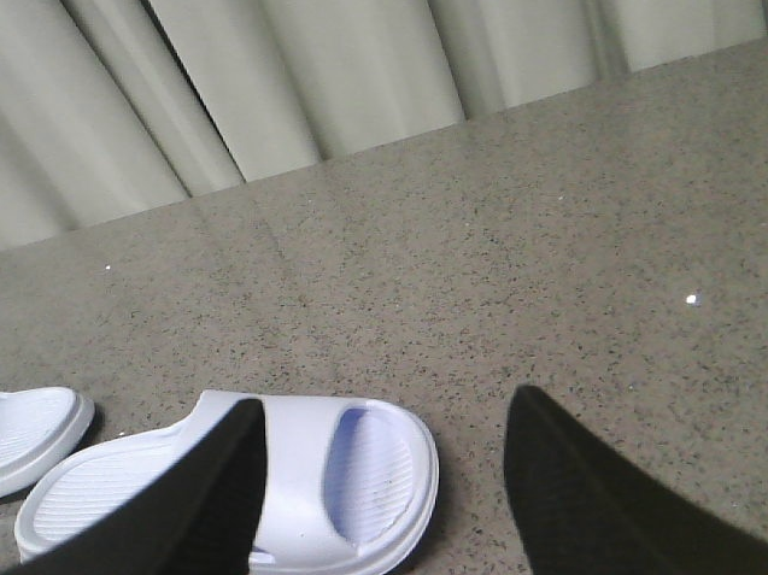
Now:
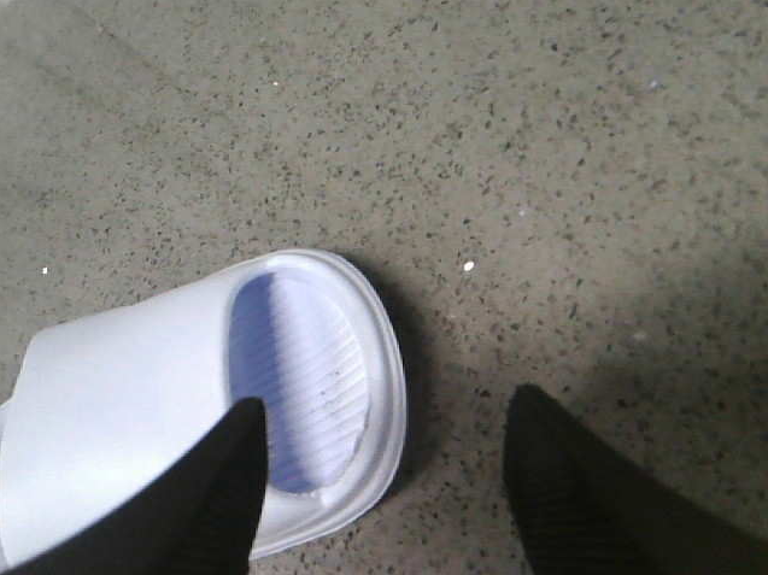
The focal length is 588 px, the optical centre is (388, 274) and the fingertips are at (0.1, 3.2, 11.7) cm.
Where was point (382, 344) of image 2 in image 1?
[429, 469]
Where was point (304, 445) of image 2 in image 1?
[353, 519]
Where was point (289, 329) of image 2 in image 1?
[364, 449]
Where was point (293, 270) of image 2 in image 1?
[382, 412]
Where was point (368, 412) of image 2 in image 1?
[407, 506]
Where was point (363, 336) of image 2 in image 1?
[418, 462]
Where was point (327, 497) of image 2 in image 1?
[362, 549]
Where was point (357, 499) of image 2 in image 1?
[382, 560]
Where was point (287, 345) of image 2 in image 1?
[359, 458]
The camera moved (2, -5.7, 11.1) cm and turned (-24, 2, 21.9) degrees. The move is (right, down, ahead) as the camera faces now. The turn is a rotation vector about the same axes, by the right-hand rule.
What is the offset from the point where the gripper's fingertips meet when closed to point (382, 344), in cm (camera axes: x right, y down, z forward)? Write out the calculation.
Same point in image 1: (429, 469)
Lens distortion: small
With the camera's turn undone = (429, 469) rotated by (24, -2, -21.9) degrees = (428, 197)
Shift in y = 197 - 344 = -147 px
Pixels from centre = 197 - 274 = -77 px
Depth = (focal length * move down - pixels from centre * move ahead) / shift = (588 * (-5.7) - (-77) * 11.1) / (-147) = (-3351.6 - (-854.7)) / (-147) = -2496.9 / (-147) = 17.0 cm
Right of the camera = (x - centre x) * depth / focal length = (382 - 388) * 17.0 / 588 = -0.2 cm
Down from the camera = (y - centre y) * depth / focal length = (344 - 274) * 17.0 / 588 = 2.0 cm
From the fingertips = (right, down, depth) - fingertips = (-0.2, 2.0, 17.0) - (0.1, 3.2, 11.7) = (-0.3, -1.2, 5.3) cm
Would the fingertips close on that exact spot? no
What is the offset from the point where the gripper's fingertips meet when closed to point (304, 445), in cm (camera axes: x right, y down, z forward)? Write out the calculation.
Same point in image 1: (353, 519)
Lens distortion: small
With the camera's turn undone = (353, 519) rotated by (24, -2, -21.9) degrees = (378, 265)
Shift in y = 265 - 445 = -180 px
Pixels from centre = 265 - 274 = -9 px
Depth = (focal length * move down - pixels from centre * move ahead) / shift = (588 * (-5.7) - (-9) * 11.1) / (-180) = (-3351.6 - (-99.9)) / (-180) = -3251.7 / (-180) = 18.1 cm
Right of the camera = (x - centre x) * depth / focal length = (304 - 388) * 18.1 / 588 = -2.6 cm
Down from the camera = (y - centre y) * depth / focal length = (445 - 274) * 18.1 / 588 = 5.3 cm
From the fingertips = (right, down, depth) - fingertips = (-2.6, 5.3, 18.1) - (0.1, 3.2, 11.7) = (-2.7, 2.1, 6.4) cm
Would the fingertips close on that exact spot? no
